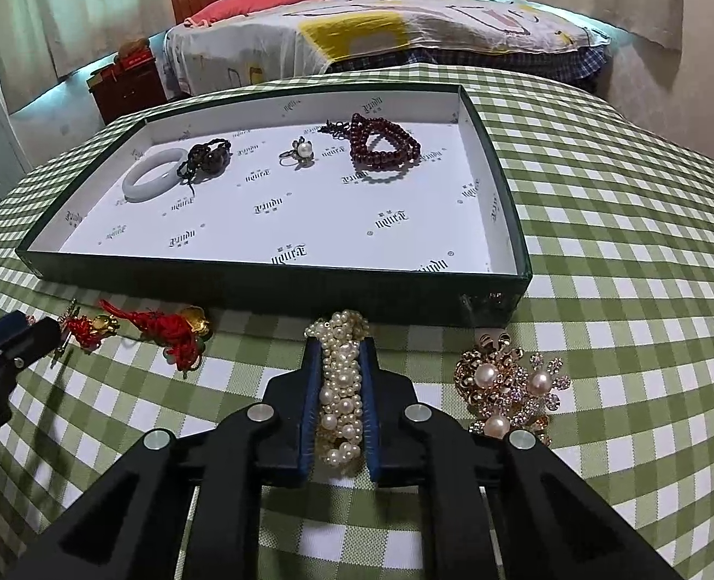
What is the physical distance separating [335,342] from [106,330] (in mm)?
133

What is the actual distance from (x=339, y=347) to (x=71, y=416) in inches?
5.76

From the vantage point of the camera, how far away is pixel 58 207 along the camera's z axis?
0.195m

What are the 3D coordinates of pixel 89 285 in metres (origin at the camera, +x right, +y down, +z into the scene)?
(-0.172, 0.001, 0.168)

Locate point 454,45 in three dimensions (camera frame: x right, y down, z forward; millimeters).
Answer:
(224, -528, 573)

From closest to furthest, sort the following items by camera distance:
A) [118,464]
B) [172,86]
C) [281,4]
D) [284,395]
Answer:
[118,464] → [284,395] → [281,4] → [172,86]

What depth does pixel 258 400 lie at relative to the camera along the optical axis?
12.6 centimetres

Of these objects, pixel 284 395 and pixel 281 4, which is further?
pixel 281 4

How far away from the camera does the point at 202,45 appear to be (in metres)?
0.882

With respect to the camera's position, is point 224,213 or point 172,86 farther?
point 172,86

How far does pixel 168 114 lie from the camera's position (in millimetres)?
277

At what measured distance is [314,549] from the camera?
8.9 cm

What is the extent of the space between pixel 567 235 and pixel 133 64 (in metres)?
2.282

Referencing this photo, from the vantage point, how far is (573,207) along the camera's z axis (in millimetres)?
184

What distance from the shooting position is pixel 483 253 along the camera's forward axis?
0.162 meters

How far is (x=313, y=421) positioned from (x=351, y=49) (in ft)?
1.980

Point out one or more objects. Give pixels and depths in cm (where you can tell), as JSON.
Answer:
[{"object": "pearl bracelet", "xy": [341, 394]}, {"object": "green tray", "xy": [253, 285], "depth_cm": 13.1}]

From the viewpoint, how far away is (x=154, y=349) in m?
0.142
